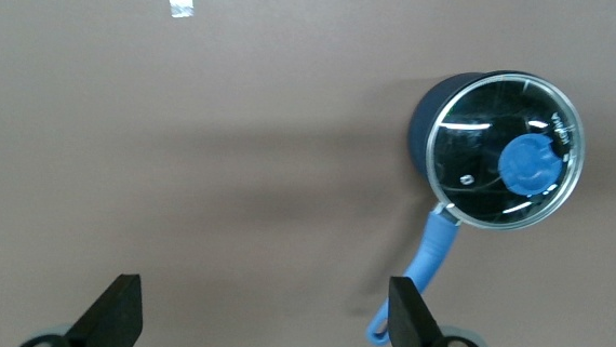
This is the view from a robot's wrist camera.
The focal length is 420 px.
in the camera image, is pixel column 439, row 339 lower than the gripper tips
Yes.
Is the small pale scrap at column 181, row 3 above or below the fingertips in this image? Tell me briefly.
The small pale scrap at column 181, row 3 appears above the fingertips in the image.
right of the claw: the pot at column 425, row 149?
Yes
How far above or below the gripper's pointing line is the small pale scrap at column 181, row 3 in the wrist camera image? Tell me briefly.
0.176 m up in the wrist view.
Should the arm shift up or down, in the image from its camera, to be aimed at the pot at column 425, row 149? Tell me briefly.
Up.
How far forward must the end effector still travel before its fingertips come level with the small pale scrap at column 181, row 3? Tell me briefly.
0.342 m.
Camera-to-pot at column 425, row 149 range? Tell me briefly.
Approximately 0.447 m.
